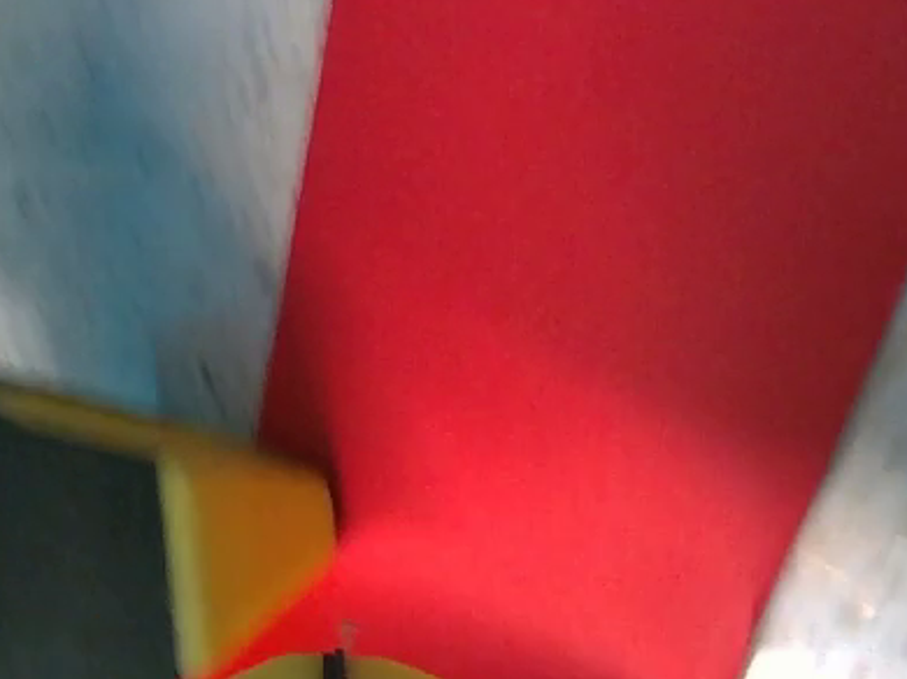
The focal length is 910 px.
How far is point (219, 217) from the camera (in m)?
0.18
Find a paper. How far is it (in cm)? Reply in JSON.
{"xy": [626, 266], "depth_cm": 12.6}
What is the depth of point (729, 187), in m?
0.12
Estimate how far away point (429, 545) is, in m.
0.16
